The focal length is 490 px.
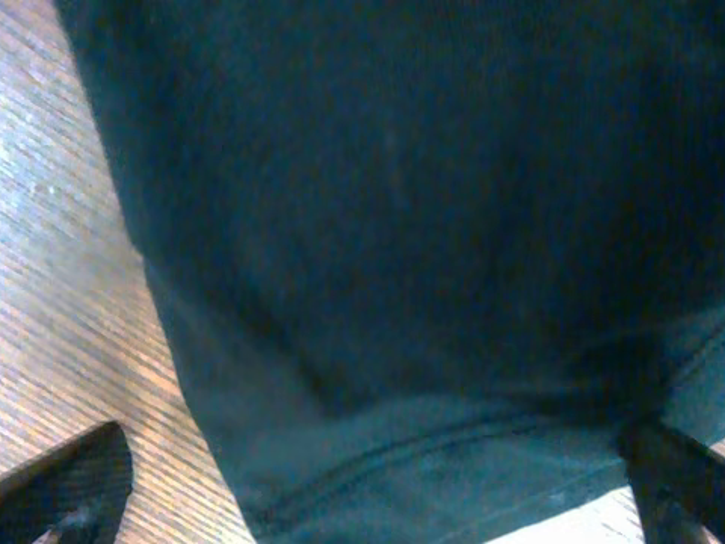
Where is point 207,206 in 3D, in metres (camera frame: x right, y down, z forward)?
(-0.029, -0.012, 0.090)

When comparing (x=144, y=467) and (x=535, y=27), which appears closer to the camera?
(x=535, y=27)

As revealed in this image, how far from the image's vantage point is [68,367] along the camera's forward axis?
100 millimetres

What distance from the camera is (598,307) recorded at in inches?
3.73

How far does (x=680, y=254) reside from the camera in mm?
92

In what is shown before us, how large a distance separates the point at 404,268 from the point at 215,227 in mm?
36

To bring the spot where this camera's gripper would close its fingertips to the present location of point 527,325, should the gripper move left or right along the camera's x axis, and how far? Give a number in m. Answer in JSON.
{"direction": "right", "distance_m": 0.032}

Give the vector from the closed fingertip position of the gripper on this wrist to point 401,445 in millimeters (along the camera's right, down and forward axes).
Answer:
(8, 1, 6)

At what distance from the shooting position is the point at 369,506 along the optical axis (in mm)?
104

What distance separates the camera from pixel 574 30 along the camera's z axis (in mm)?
84

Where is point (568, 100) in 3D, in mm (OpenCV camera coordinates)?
(37, -30, 86)

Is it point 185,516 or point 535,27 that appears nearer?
point 535,27

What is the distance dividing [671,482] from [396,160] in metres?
0.070

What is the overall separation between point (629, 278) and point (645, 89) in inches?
1.35

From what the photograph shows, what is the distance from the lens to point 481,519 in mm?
106

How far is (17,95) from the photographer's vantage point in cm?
8.8

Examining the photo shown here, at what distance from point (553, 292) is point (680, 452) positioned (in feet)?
0.108

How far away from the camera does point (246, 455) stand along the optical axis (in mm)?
102

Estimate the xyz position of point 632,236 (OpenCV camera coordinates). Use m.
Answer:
(0.051, -0.007, 0.092)

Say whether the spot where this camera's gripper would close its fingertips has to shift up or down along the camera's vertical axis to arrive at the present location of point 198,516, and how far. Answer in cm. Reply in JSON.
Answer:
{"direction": "down", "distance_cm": 1.9}

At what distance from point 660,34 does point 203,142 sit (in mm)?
82

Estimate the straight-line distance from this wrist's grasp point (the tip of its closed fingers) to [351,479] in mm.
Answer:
12

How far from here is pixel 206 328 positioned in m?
0.096

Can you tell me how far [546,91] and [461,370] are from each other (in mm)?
54
